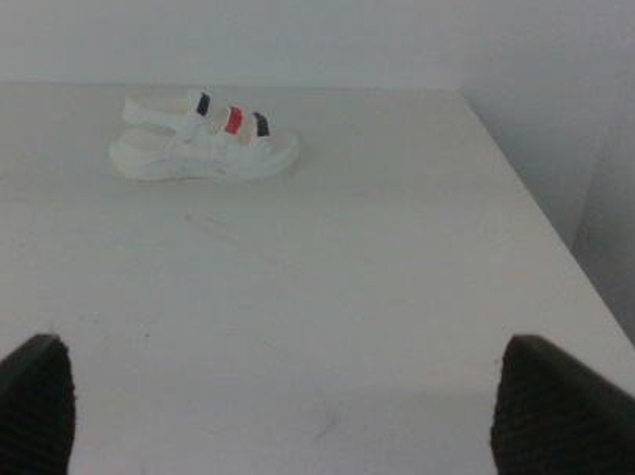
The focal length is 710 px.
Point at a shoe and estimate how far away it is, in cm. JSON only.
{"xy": [204, 141], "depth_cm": 47.2}
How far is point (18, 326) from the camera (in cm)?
36.2
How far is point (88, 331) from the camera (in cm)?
35.8
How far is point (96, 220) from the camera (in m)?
0.453
